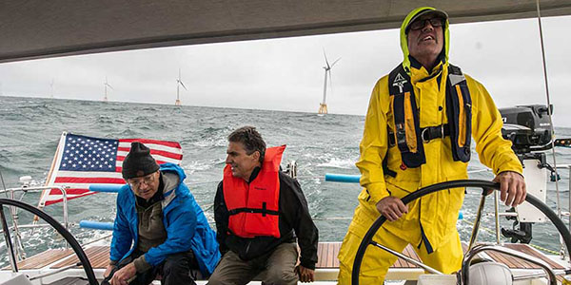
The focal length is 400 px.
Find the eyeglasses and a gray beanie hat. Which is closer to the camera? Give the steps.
Eyeglasses: pixel (423, 23), depth: about 164.6 cm
Gray beanie hat: pixel (138, 161), depth: about 200.2 cm
Comparison: 164.6 < 200.2
Closer: eyeglasses
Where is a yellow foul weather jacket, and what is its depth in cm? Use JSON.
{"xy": [435, 152], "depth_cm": 163.5}
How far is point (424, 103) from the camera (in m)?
1.645
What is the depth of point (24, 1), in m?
1.668
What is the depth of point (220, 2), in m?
1.799
